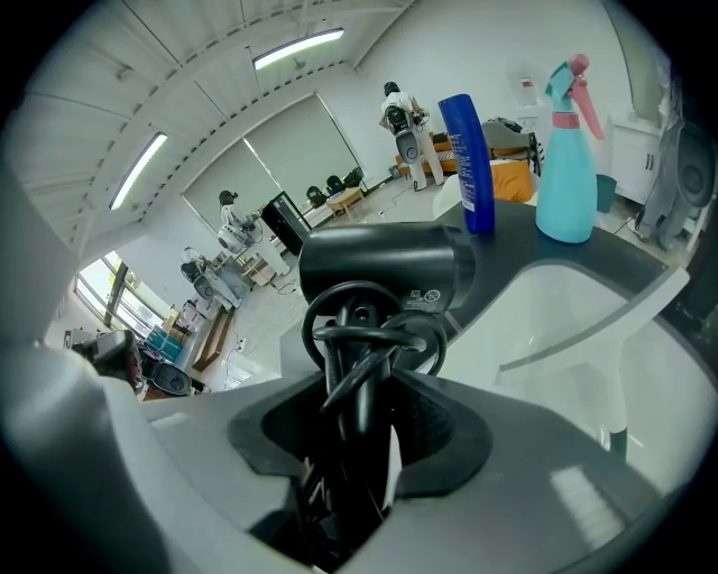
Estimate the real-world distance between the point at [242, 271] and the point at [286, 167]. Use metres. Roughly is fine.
2.54 m
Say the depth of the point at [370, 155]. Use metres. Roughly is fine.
3.36 m
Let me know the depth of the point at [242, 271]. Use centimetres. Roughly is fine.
339 cm
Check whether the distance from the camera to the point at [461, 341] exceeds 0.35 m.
no
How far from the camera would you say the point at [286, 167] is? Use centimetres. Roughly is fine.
313 cm
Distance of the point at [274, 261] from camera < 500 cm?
yes
